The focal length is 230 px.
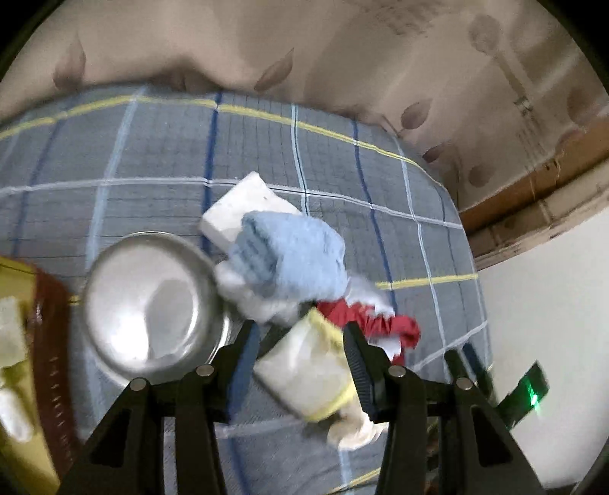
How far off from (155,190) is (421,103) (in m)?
0.394

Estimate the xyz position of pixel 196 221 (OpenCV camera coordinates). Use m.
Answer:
(-0.087, -0.035, 0.181)

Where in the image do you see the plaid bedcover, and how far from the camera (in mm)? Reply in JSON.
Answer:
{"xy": [114, 171], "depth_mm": 152}

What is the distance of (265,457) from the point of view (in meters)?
0.144

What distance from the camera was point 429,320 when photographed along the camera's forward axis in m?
0.280

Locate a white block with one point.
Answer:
[244, 209]

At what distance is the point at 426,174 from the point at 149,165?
1.405 feet

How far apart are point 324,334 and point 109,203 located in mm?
208

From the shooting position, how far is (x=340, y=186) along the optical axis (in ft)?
0.872

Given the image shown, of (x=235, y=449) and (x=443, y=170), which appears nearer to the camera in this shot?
(x=235, y=449)

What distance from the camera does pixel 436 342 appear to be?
27.7cm

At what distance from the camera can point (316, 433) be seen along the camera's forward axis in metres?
0.172

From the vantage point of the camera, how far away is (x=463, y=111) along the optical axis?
279 millimetres

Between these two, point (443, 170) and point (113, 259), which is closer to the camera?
point (113, 259)

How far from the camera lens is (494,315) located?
116.3cm

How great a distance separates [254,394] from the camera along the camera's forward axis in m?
0.164

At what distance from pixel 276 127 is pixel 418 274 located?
265 millimetres

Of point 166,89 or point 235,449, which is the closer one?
point 235,449

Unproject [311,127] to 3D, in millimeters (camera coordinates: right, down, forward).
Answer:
(14, -176, 267)
